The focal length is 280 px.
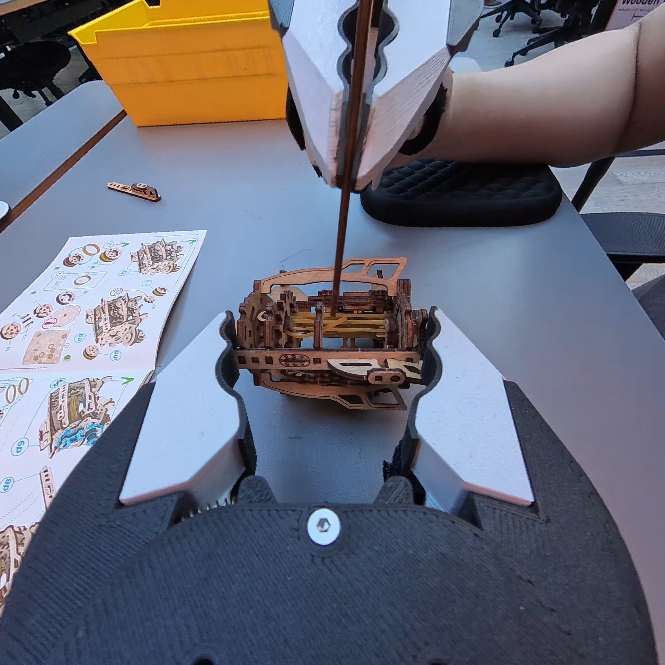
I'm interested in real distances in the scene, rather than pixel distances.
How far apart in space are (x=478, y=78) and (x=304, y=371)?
281 millimetres

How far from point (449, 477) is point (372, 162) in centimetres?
9.2

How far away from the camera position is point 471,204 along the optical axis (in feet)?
0.803

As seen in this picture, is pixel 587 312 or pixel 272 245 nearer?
pixel 587 312

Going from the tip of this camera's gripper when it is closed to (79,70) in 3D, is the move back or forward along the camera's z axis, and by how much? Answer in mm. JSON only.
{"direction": "forward", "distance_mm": 2753}

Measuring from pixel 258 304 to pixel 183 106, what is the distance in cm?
43.9

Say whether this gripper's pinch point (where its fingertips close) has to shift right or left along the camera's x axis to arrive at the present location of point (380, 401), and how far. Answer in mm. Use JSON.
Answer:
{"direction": "right", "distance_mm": 30}

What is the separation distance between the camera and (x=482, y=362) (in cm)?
9.4

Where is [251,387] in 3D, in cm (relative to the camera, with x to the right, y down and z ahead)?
(-5.3, 3.6, 18.4)

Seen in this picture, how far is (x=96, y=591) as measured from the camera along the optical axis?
0.151 feet

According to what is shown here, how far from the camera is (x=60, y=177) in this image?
0.354m

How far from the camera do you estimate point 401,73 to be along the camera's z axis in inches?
3.61

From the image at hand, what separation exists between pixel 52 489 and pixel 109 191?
326mm

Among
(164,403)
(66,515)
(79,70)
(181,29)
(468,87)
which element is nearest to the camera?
(66,515)

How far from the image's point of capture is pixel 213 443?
6.9 cm

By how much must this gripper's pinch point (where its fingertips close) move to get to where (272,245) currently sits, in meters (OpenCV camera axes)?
(-0.055, -0.067, 0.107)

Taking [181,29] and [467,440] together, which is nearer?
[467,440]

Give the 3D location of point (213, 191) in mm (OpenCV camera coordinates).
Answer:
(-135, -161, 317)

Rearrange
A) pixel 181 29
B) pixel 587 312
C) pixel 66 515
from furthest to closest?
pixel 181 29
pixel 587 312
pixel 66 515

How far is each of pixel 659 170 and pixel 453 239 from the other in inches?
85.89

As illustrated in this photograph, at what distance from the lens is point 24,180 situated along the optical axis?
0.357 meters

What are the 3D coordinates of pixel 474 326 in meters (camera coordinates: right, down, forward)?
(0.101, -0.004, 0.199)

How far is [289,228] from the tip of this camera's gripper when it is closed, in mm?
154

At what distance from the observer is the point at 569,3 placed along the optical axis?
79.51 inches

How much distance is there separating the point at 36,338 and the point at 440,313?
11.14 inches

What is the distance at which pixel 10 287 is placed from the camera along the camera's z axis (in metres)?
0.250

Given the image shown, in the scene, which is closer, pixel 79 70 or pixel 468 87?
pixel 468 87
